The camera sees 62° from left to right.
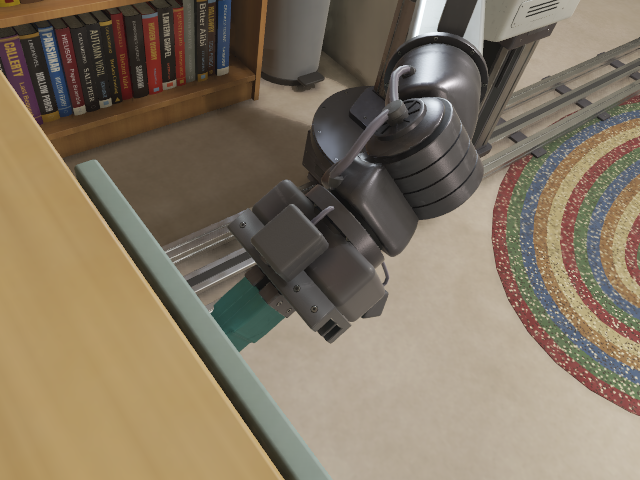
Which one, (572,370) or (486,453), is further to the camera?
(572,370)

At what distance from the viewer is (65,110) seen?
55.89 inches

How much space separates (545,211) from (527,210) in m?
0.061

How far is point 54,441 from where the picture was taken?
0.201 m

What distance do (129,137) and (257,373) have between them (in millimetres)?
836

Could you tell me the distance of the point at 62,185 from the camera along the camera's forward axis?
0.282 meters

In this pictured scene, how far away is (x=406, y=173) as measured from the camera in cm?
34.0

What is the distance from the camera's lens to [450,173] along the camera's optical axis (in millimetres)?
342

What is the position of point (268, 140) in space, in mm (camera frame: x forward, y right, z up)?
(1659, -160, 310)

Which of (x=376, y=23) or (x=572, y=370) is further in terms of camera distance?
(x=376, y=23)

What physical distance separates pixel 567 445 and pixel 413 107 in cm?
108.7

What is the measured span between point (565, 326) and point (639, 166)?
2.853 feet

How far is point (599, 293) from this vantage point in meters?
1.467

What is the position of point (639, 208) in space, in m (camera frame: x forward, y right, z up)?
(1.738, 1.043, 0.103)

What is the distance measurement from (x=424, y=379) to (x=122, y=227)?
1.014 metres

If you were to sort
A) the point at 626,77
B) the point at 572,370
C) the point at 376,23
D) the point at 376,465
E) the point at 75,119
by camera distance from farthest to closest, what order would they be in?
1. the point at 626,77
2. the point at 376,23
3. the point at 75,119
4. the point at 572,370
5. the point at 376,465

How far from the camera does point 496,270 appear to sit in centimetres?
146.4

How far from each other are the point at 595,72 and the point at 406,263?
151.8cm

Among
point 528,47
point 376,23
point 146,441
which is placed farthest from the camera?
point 376,23

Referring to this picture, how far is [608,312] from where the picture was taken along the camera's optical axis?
1.427m

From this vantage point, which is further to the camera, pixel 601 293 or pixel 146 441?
pixel 601 293

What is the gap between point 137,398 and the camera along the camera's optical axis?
21.6cm

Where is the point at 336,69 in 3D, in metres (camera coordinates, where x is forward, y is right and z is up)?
(1.983, 0.061, 0.635)
